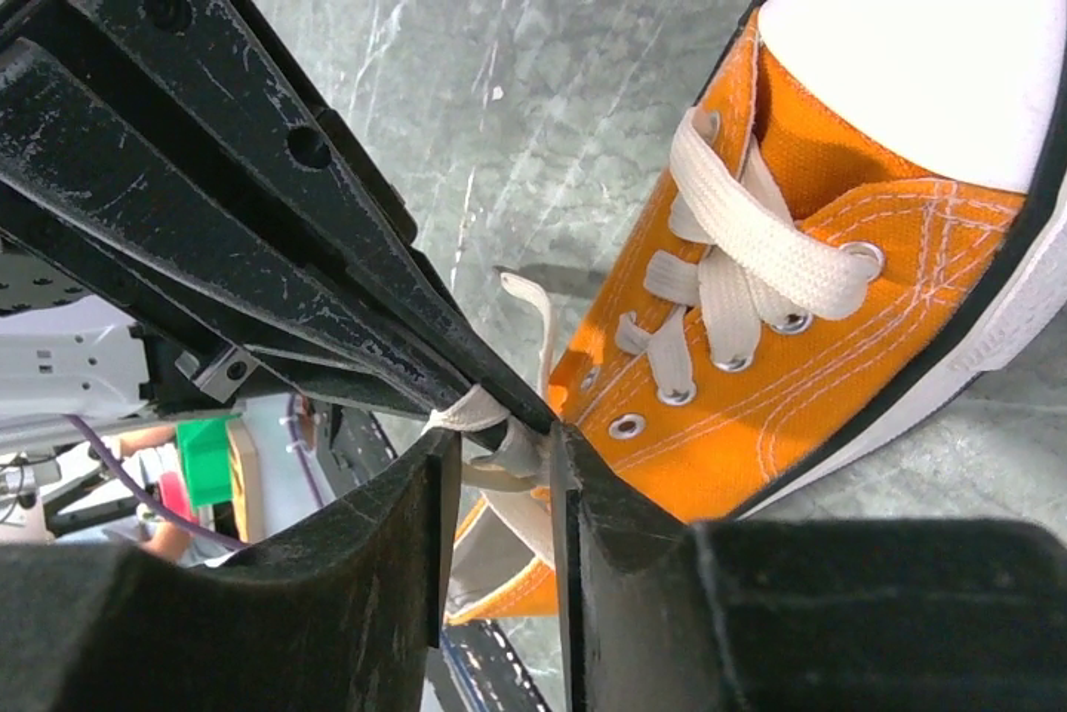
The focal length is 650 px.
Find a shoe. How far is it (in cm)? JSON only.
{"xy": [843, 270], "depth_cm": 11.1}
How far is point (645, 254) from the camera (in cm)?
16.5
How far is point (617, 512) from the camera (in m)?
0.087
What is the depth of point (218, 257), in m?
0.128
